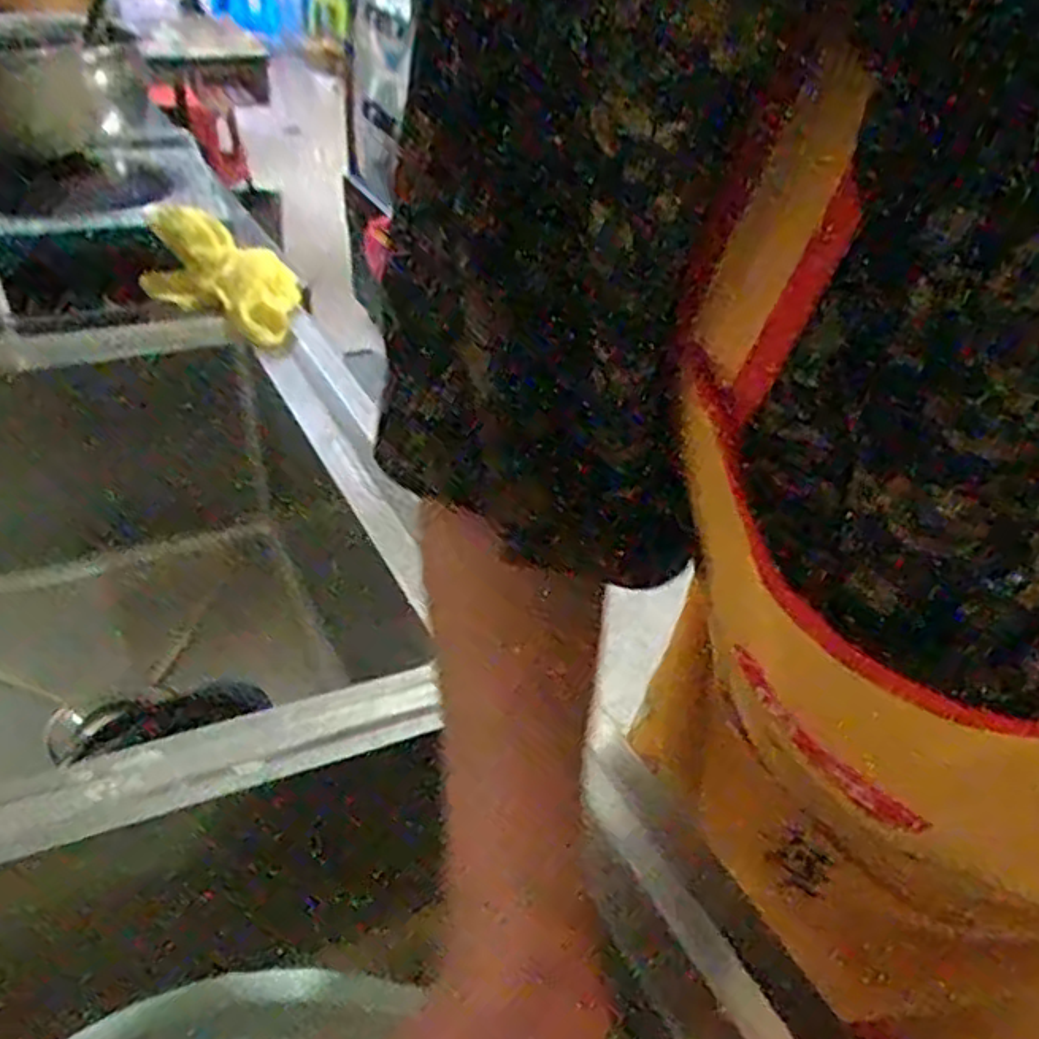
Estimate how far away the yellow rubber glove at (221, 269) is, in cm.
85.8
